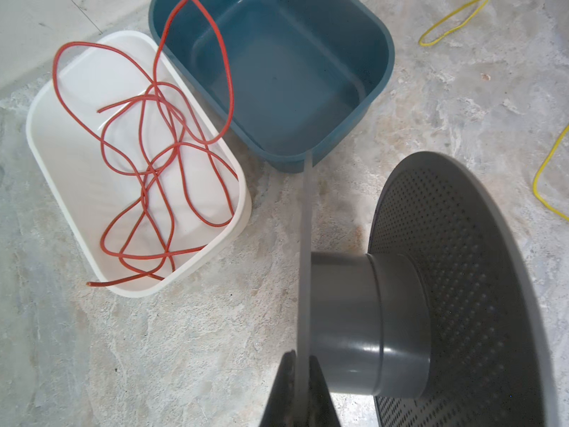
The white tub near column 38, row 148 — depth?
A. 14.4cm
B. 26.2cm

B.

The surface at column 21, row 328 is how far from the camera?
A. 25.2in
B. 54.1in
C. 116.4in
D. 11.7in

D.

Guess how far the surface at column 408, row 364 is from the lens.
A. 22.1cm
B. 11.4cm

B.

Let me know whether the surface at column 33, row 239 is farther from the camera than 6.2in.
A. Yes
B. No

A.

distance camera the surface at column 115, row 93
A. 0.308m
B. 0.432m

A.

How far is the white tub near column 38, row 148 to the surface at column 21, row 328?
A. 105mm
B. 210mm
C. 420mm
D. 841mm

B.

